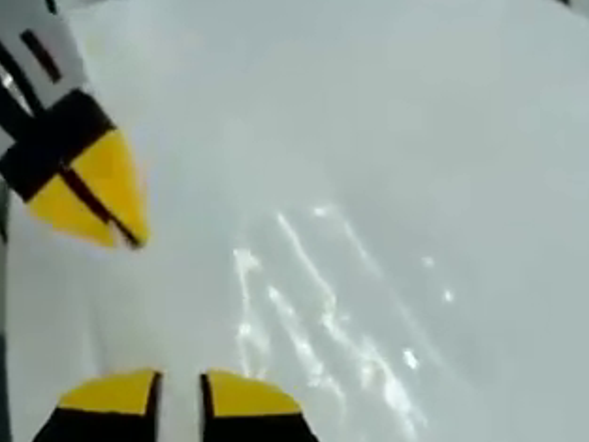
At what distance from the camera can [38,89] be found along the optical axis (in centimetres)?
12.5

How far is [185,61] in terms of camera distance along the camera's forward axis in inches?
17.63

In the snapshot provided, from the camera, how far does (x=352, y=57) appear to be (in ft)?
1.507

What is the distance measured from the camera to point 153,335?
210mm

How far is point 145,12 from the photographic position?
60.2 cm

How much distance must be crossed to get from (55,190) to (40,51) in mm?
59

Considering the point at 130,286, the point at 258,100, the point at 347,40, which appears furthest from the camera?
the point at 347,40

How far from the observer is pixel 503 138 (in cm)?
35.4

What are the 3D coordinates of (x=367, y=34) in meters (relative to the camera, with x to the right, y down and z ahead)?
(0.116, -0.252, 0.512)

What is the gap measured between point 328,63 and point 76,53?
0.362 metres

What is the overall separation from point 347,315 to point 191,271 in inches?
3.92

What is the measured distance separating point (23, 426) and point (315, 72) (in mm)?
422

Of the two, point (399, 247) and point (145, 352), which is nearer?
point (145, 352)

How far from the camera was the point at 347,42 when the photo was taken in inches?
19.35

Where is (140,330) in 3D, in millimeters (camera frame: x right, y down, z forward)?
(-85, 65, 211)

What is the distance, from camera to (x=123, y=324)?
21.2 centimetres

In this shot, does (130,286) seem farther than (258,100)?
No

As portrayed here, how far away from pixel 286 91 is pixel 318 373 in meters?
0.288

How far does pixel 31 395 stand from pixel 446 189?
317 millimetres

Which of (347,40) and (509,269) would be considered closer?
(509,269)

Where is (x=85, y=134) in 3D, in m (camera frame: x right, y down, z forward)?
(-0.081, -0.034, 0.138)

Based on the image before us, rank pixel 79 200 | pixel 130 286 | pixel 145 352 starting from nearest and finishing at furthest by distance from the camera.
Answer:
pixel 79 200, pixel 145 352, pixel 130 286

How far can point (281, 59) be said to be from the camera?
0.449 m
